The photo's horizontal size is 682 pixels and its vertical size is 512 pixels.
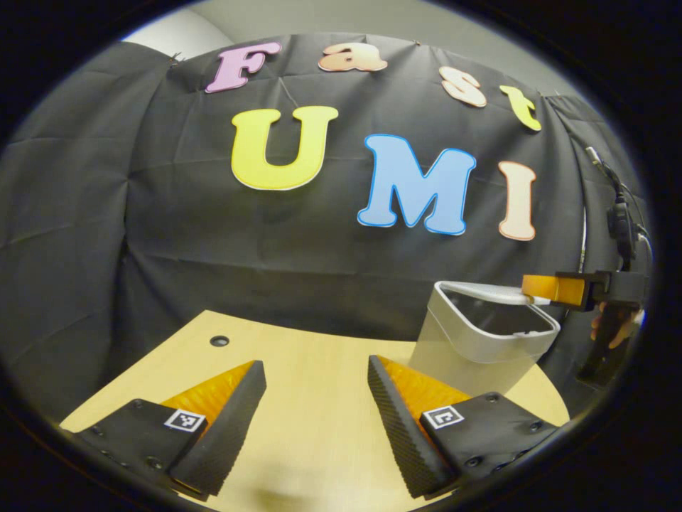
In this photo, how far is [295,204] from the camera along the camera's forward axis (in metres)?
0.66

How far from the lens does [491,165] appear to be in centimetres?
62.1

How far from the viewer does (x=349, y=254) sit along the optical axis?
0.68 m

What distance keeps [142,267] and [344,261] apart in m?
0.81

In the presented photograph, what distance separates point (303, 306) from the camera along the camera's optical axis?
0.71 metres

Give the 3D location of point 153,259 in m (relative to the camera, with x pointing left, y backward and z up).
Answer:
(0.717, -0.662, -0.008)

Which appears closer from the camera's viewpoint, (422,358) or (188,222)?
(422,358)

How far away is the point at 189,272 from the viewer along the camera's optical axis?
68.2 cm

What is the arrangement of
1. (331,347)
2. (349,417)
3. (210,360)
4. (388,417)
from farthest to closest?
(331,347)
(210,360)
(349,417)
(388,417)

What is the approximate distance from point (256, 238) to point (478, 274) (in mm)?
746

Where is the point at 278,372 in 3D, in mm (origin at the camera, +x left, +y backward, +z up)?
(143, -462, -317)

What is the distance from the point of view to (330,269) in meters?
0.69

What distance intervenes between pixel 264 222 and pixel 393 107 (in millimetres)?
617

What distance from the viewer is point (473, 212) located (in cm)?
65.5

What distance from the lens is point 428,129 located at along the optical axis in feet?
1.99

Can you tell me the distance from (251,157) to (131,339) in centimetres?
104.5

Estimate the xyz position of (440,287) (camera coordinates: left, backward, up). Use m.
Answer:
(-0.198, -0.414, -0.068)

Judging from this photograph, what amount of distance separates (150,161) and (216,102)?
365mm

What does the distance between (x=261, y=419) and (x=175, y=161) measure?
36.27 inches

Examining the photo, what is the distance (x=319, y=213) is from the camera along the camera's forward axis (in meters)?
0.66

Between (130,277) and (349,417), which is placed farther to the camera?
(130,277)

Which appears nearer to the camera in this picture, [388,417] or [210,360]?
[388,417]

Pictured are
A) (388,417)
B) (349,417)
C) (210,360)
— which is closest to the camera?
(388,417)
